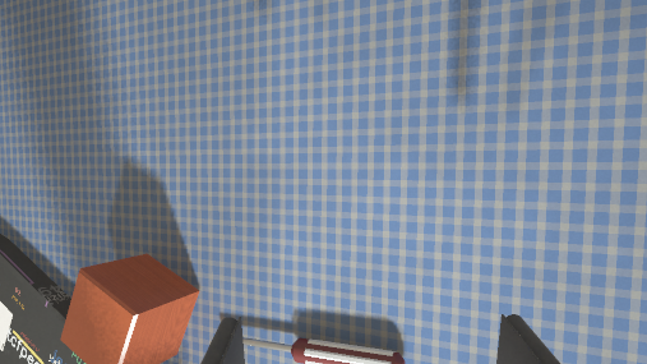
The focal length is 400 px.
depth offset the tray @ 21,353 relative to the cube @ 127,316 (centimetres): 12.1
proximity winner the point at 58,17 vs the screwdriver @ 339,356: screwdriver @ 339,356
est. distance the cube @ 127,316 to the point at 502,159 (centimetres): 20.4
